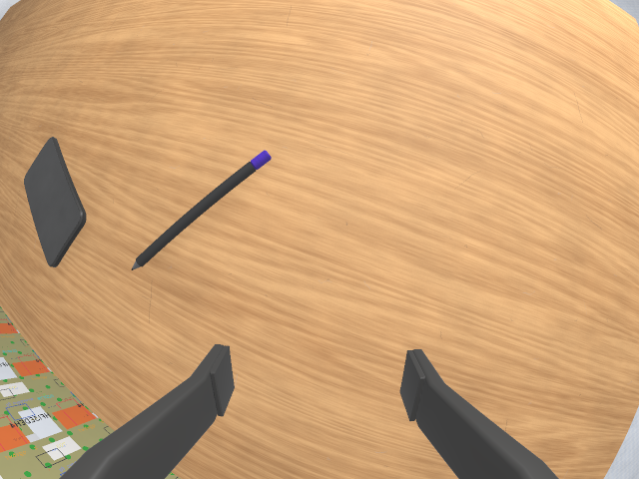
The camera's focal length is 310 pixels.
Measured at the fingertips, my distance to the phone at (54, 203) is 30.3 centimetres.
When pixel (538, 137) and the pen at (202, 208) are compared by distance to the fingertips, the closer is the pen at (202, 208).
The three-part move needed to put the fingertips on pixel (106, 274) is 17.9 centimetres to the left, 0.8 centimetres up and 9.5 centimetres forward.
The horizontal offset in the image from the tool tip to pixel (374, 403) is 3.6 centimetres to the right.
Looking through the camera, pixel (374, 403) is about 17.5 centimetres away.
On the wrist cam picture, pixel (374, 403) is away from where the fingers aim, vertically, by 5.7 centimetres down.
